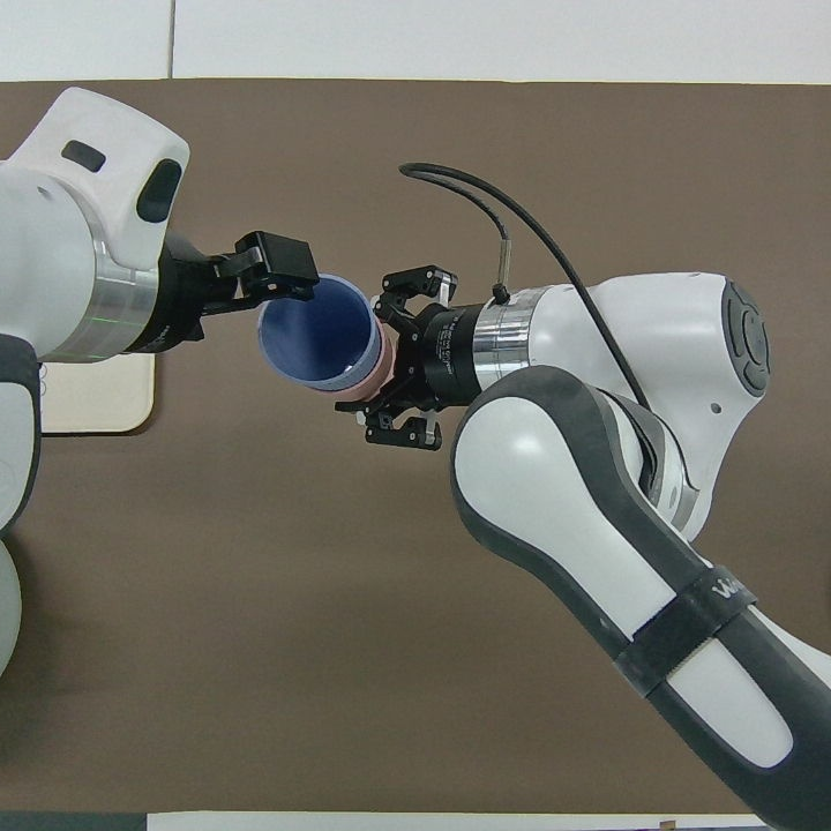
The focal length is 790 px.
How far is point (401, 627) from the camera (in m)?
0.837
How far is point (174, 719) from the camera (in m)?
0.816
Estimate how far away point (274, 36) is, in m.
0.912
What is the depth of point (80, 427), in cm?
84.9
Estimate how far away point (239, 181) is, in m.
0.886
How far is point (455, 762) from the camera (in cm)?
81.7
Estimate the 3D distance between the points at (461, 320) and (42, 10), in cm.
74.1
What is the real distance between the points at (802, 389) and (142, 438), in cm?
71.6
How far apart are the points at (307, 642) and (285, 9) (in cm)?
71.6
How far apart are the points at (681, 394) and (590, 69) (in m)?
0.600
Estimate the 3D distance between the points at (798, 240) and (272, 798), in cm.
82.0
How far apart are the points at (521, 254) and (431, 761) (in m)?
0.548
